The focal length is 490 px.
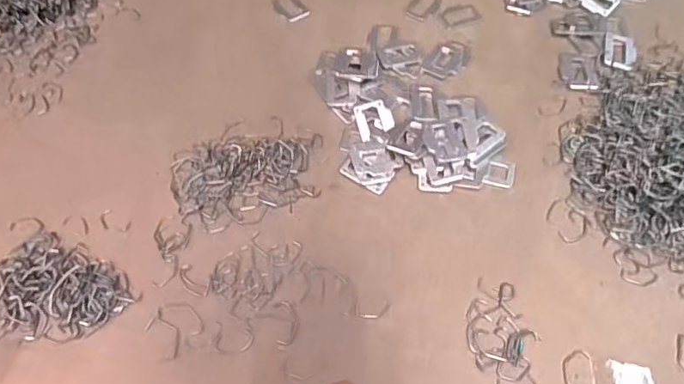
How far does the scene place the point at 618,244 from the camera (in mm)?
464

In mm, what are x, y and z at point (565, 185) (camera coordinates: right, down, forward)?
(224, -6, 499)

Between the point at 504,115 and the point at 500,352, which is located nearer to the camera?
the point at 500,352

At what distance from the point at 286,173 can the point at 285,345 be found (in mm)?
177

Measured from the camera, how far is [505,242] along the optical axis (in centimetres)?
46.7

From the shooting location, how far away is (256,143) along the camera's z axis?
1.703 feet

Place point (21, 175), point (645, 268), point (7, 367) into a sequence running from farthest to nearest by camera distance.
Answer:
point (21, 175)
point (645, 268)
point (7, 367)

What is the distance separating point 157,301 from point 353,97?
294mm

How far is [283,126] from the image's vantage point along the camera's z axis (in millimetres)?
540

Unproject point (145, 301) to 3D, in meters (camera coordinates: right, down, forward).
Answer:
(-0.173, 0.097, 0.430)

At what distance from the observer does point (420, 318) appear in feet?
1.391

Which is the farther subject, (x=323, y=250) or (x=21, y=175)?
(x=21, y=175)

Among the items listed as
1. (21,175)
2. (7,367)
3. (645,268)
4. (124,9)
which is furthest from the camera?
(124,9)

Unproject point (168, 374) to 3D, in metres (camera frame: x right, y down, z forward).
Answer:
(-0.142, 0.149, 0.399)

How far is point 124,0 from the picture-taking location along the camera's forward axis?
675 mm

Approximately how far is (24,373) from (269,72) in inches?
15.53

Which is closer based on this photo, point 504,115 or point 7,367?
point 7,367

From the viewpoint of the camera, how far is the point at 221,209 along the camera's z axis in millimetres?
485

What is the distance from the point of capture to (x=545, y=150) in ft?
1.723

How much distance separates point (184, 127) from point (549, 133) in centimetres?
39.5

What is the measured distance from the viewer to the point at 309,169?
510mm

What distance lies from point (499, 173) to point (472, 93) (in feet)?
0.376

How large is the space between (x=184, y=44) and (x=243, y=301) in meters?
0.365
